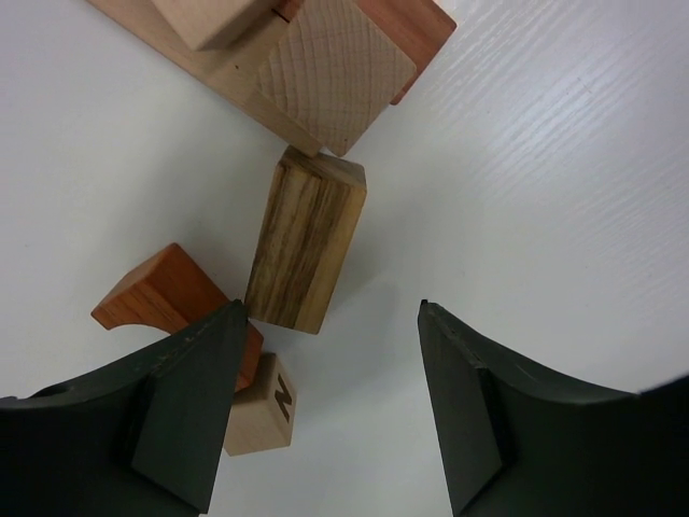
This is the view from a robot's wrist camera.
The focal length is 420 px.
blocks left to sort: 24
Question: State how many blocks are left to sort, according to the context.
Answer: There are 24 blocks left to sort.

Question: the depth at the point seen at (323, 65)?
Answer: 4.0 in.

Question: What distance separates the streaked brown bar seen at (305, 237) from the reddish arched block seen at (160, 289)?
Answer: 2.2 in.

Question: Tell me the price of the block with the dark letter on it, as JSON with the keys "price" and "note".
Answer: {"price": null, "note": "The price can't be told from the photo."}

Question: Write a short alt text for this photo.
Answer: Dark gripper fingers above wooden blocks on a pale surface.

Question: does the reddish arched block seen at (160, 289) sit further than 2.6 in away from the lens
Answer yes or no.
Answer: Yes.

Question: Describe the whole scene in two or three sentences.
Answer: Several wooden blocks in light, reddish and streaked brown tones lie on a pale, slightly shiny surface. A group of them is at the top of the view, while others, including an arched block and one marked with a dark letter, are towards the lower left. Two dark gripper fingers reach in from the bottom corners.

